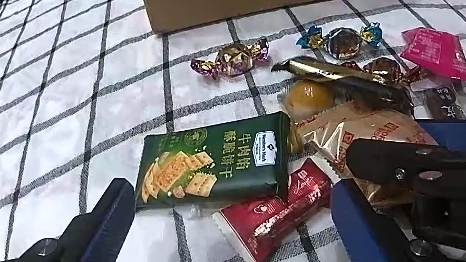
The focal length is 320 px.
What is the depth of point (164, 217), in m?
0.165
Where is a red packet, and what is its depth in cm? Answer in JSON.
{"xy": [278, 220], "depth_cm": 14.2}
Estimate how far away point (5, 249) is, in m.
0.151
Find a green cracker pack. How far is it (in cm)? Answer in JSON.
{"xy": [215, 162], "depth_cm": 16.1}
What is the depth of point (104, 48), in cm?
27.6
